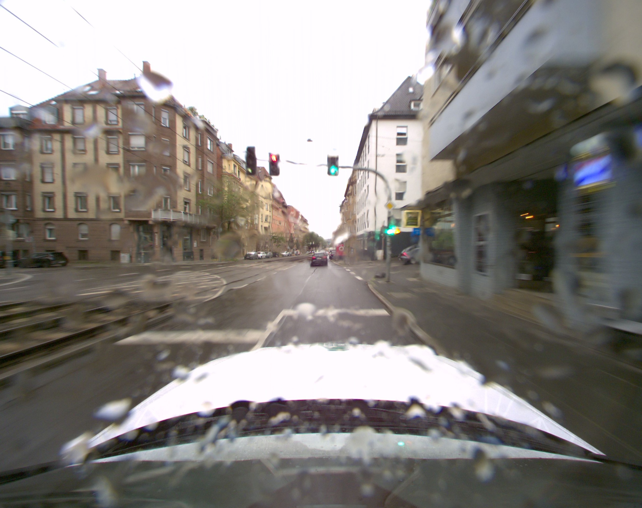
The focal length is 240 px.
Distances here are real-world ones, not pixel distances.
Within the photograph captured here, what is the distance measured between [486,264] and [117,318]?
32.9ft

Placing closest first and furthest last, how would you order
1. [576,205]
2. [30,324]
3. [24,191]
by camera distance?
[576,205], [30,324], [24,191]

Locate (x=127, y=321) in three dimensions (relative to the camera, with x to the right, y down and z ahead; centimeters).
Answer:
(-469, 161, 568)

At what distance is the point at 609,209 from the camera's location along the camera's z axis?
3.40 m

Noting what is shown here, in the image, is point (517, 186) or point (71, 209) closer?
point (517, 186)

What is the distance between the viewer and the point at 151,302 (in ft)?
23.9

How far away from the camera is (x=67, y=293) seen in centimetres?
843

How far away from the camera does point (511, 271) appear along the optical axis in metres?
6.38

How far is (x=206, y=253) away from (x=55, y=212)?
16.2 m

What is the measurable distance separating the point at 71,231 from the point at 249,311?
3470 cm

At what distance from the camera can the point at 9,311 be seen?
6767 millimetres

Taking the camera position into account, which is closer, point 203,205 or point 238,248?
point 203,205

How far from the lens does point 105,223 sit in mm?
27470

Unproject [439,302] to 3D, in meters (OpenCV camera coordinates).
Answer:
(3.13, 1.36, 6.59)

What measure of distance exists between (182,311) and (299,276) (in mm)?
8379

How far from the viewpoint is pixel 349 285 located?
10721 millimetres

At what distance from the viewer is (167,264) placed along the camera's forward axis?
25.9 meters

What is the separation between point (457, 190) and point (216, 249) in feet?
125

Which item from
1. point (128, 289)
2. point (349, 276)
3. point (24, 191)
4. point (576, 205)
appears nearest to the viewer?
point (576, 205)

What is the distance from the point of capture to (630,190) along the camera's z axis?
334 cm

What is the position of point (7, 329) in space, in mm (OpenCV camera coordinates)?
(-6890, 1645, 5207)

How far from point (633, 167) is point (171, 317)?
902 cm
